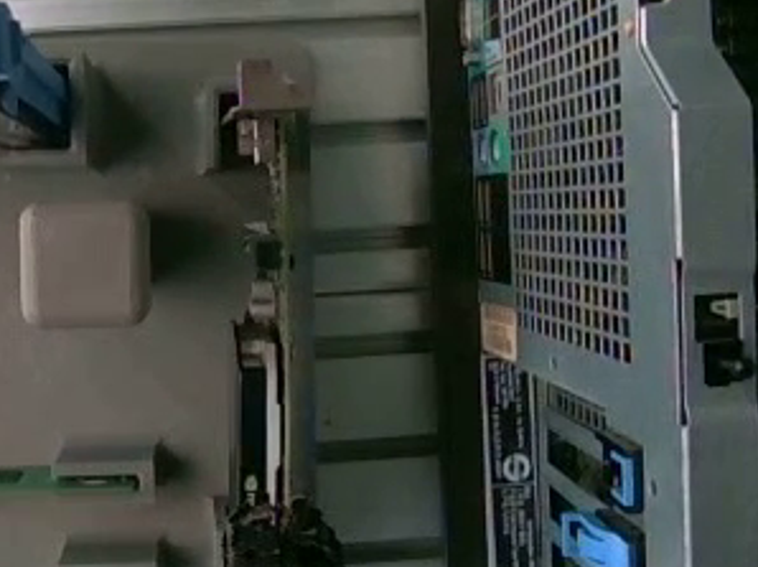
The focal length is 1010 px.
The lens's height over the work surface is thirty-seven centimetres.
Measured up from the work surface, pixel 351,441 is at zero centimetres.
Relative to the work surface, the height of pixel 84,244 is fourteen centimetres.
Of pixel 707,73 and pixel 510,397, pixel 707,73 is higher.
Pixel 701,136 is seventeen centimetres above the work surface.
